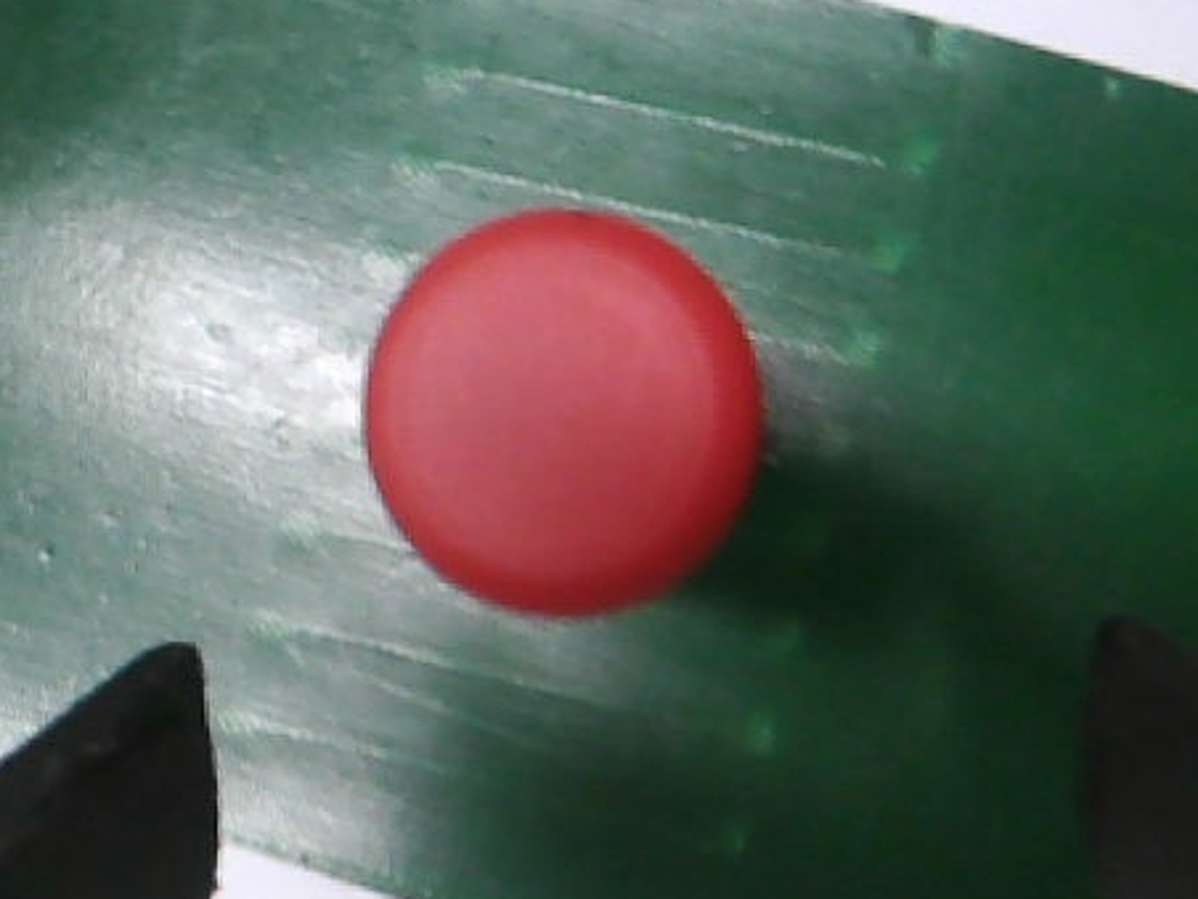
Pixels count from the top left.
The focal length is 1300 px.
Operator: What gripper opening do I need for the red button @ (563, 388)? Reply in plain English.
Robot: Width-wise, the red button @ (563, 388) comes in at 34 mm.
